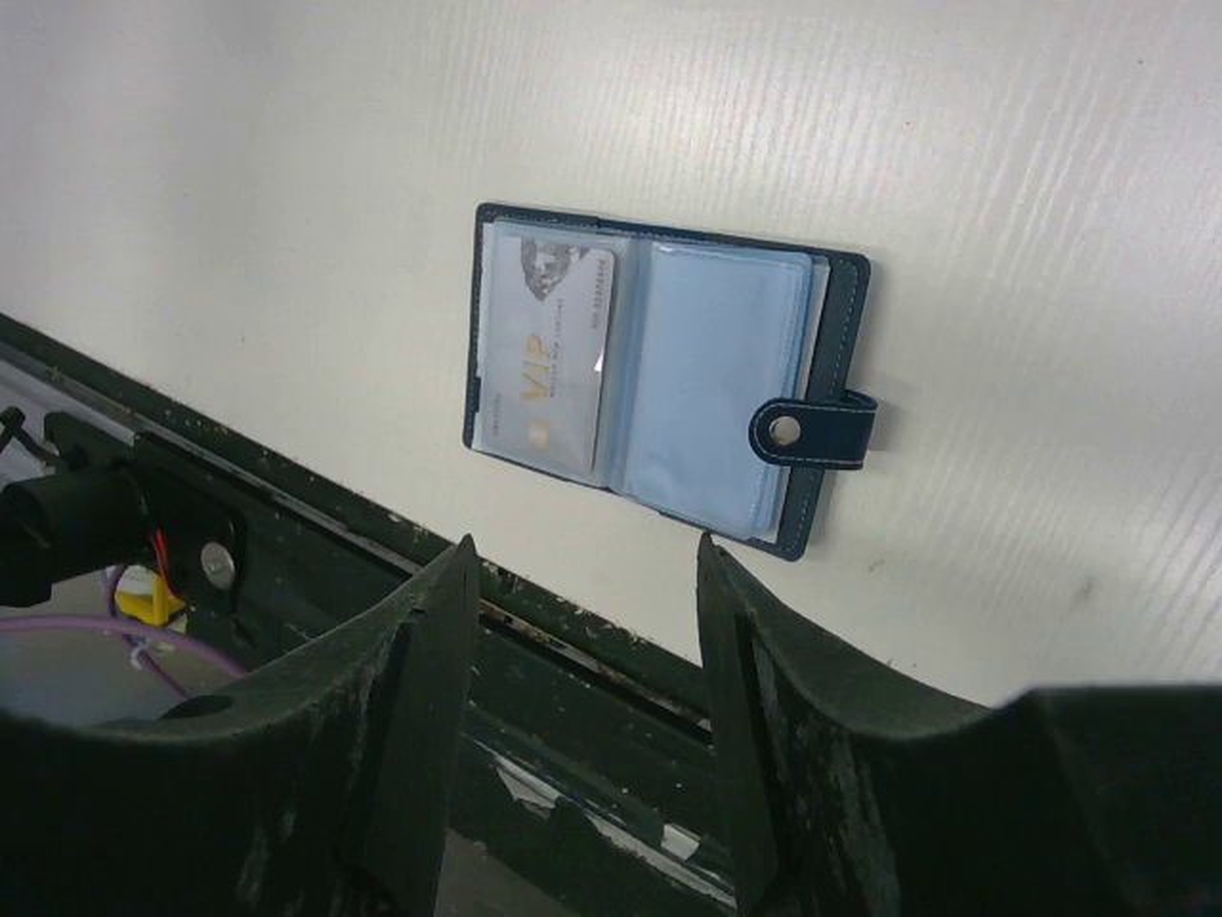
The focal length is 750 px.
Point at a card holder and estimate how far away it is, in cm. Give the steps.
Position in the image: (659, 367)
Opposite edges: (649, 504), (687, 232)
Apparent size = √((687 - 649)² + (504 - 232)²) = 275 px
True size ≈ 9.9 cm
Distance = focal length × true size / apparent size = 750 × 9.9 / 275 = 27.0 cm
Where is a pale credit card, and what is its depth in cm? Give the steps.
Position in the image: (548, 300)
Opposite edges: (530, 463), (553, 237)
Apparent size = √((553 - 530)² + (463 - 237)²) = 227 px
True size ≈ 9.0 cm
Distance = focal length × true size / apparent size = 750 × 9.0 / 227 = 29.7 cm
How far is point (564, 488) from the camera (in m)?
0.314
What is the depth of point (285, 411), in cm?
38.9
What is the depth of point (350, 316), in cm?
35.2
